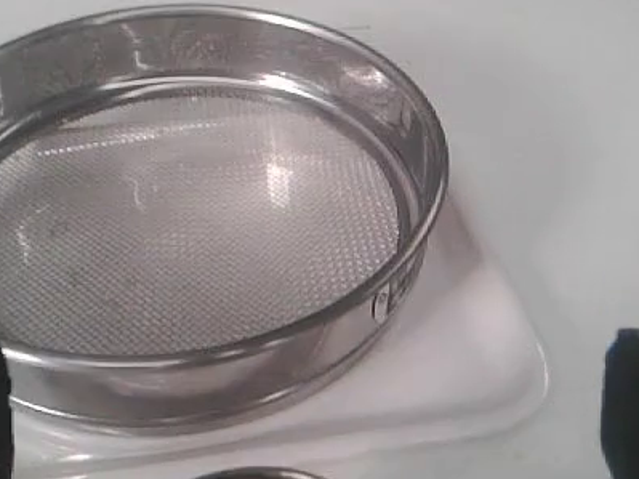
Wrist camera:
Input: How far forward of the tool tip is the sieve at <178, 201>, along the tool axis (cm)?
Output: About 22.0 centimeters
Input: What lateral offset separates the sieve at <178, 201> from the gripper's fingertips (cm)?
Output: Left by 5.3 centimeters
